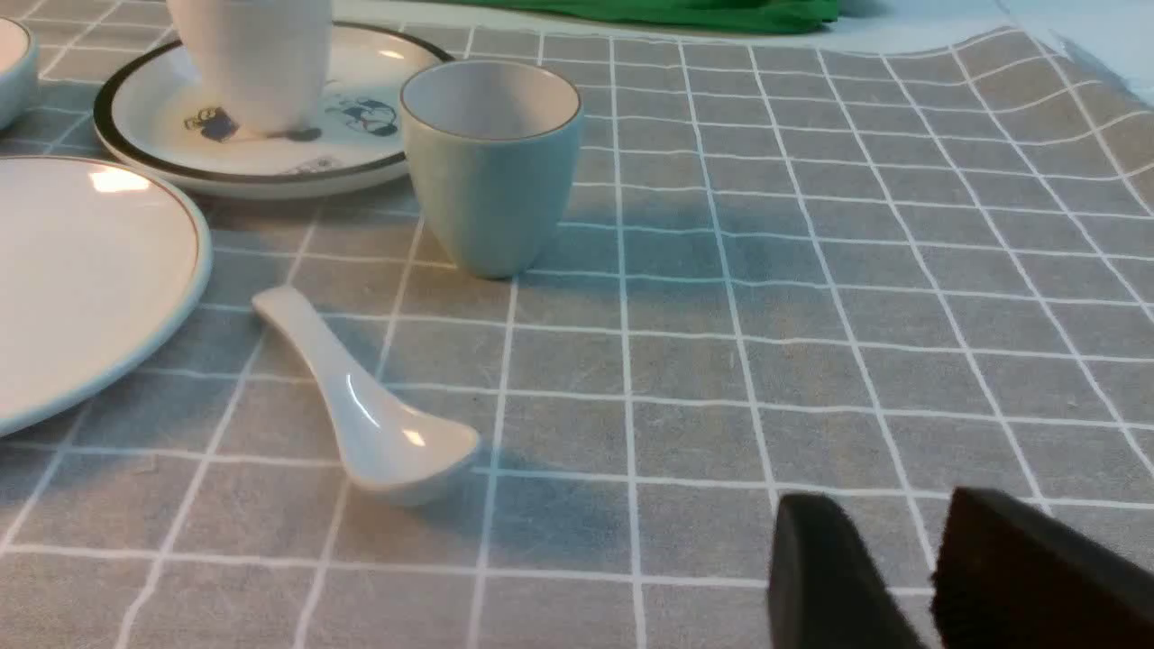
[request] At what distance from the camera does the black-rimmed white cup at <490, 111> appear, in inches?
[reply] 14.4in
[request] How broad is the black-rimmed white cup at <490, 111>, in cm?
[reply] 6.7cm
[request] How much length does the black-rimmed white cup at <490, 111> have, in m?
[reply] 0.094m
